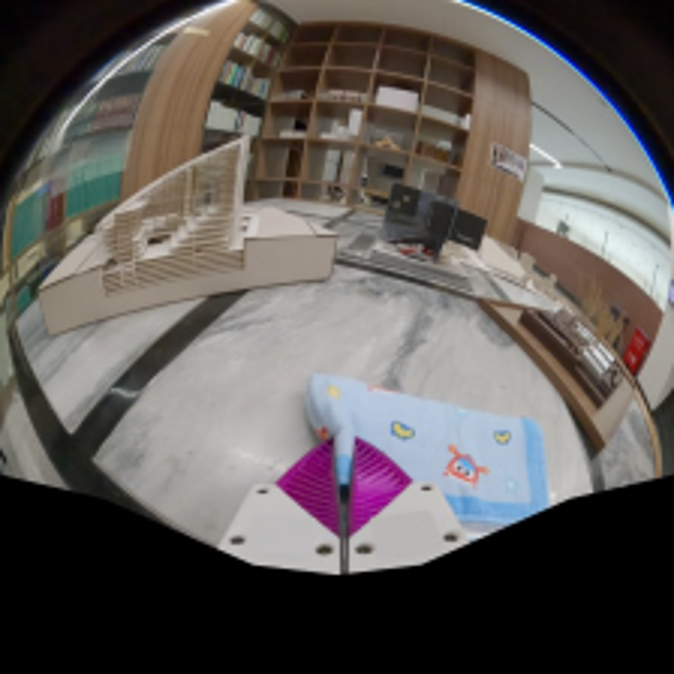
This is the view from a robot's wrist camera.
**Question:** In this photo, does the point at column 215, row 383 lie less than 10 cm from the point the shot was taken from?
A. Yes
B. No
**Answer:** B

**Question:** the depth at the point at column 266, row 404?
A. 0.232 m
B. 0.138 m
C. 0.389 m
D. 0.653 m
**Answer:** A

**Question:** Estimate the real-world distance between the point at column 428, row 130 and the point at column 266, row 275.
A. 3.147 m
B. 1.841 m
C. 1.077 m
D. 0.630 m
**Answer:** A

